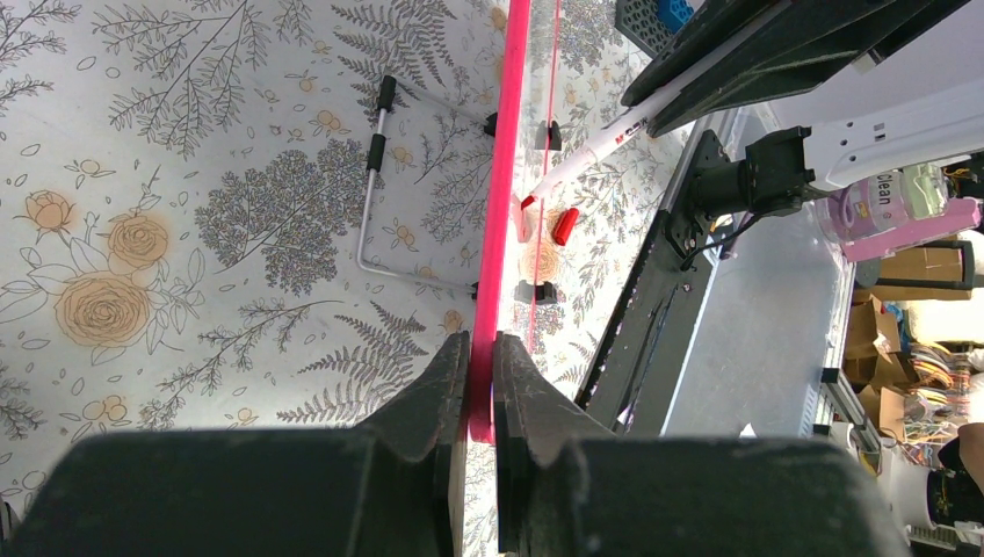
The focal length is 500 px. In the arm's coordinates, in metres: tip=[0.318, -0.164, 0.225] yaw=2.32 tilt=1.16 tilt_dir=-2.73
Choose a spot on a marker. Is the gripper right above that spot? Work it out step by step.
Marker: pixel (613, 136)
Going straight down, the gripper lands at: (285, 359)
Error right in the image ≈ 0.055 m
Error up in the image ≈ 0.083 m
Image right, in the arm's axes = (cos(yaw), sin(yaw)) = (cos(2.32), sin(2.32)) = (-0.681, 0.732)
Image up, in the arm's axes = (-sin(yaw), cos(yaw)) = (-0.732, -0.681)
Move = error right · image right + error up · image up = 0.055 · (-0.681, 0.732) + 0.083 · (-0.732, -0.681) = (-0.098, -0.016) m
Goal = tip + move = (0.318, -0.164) + (-0.098, -0.016) = (0.220, -0.180) m
Length of the move = √((-0.098)² + (-0.016)²) = 0.099 m
Lined up (within 0.02 m)? 0.099 ≥ 0.02, so no
